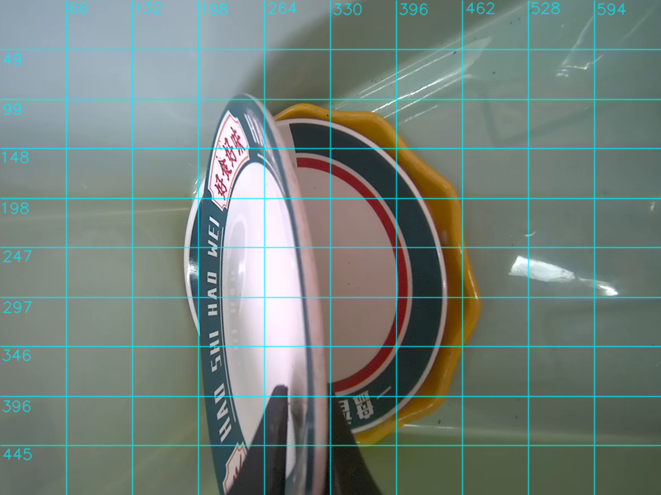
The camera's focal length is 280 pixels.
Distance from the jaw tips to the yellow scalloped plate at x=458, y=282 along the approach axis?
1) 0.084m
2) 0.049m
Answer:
2
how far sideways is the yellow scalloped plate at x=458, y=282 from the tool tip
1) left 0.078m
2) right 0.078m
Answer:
2
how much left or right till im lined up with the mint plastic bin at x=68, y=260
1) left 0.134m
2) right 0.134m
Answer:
1
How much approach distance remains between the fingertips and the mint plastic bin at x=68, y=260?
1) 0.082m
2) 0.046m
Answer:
1
